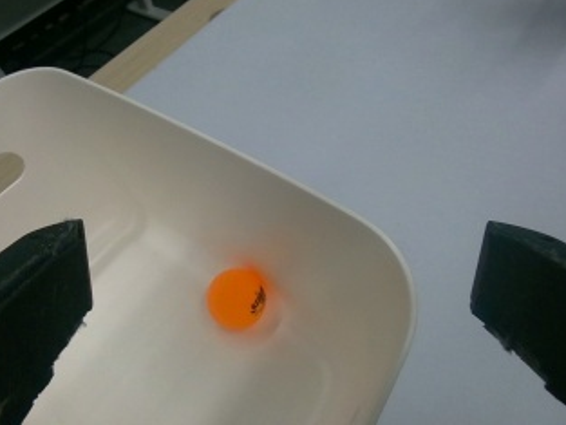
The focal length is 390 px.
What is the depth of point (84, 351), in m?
0.284
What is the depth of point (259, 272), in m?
0.265
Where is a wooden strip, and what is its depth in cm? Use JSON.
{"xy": [154, 47], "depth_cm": 53.2}
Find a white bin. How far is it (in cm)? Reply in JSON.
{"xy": [190, 212], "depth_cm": 27.1}
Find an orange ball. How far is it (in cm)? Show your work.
Pixel: (235, 297)
Edges: (235, 270), (235, 330)
Size in the image = 330 - 270 = 60 px
Physical size ≈ 3.9 cm
Distance from the camera = focal length · physical size / size in the image = 390 · 3.9 / 60 = 25.4 cm
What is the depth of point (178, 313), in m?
0.291
